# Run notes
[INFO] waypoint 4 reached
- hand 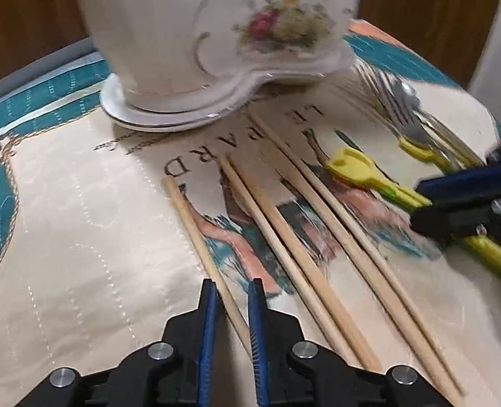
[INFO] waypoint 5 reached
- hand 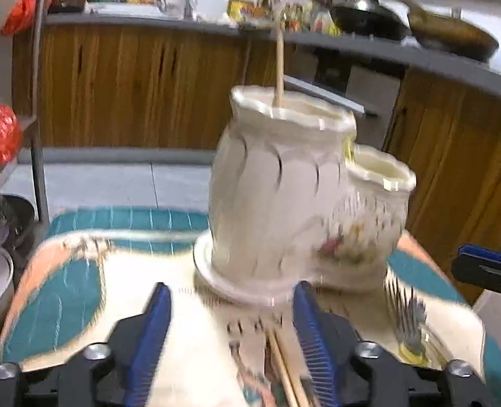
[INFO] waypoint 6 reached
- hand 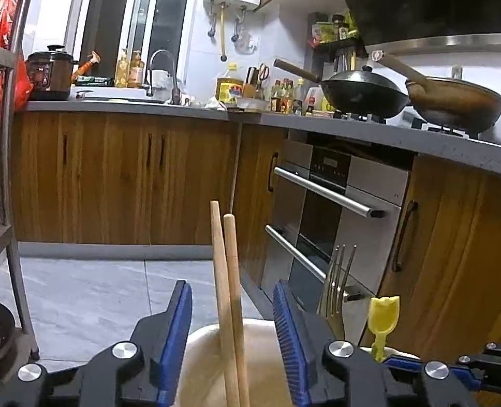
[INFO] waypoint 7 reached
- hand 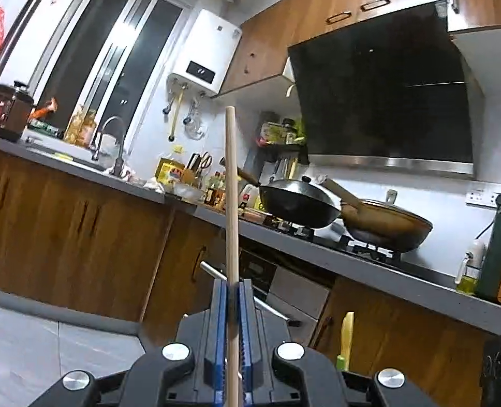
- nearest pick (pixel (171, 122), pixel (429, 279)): Pixel (429, 279).
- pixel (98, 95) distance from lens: 188.4 cm.
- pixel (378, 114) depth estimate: 120.1 cm.
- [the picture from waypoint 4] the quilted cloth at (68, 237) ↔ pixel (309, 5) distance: 17.7 cm.
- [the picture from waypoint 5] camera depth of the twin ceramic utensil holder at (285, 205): 18.8 cm.
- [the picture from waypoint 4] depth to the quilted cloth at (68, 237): 14.0 cm.
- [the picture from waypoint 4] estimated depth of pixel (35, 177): 16.2 cm.
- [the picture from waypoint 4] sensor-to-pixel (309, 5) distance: 15.0 cm.
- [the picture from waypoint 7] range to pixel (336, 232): 144.2 cm.
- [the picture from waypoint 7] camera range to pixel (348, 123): 135.7 cm.
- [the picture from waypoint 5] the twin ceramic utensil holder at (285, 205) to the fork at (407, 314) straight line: 17.9 cm.
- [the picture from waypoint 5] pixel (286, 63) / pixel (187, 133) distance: 69.0 cm.
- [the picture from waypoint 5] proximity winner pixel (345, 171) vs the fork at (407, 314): Pixel (345, 171).
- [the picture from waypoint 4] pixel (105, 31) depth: 12.3 cm.
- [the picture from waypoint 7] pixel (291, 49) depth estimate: 146.5 cm.
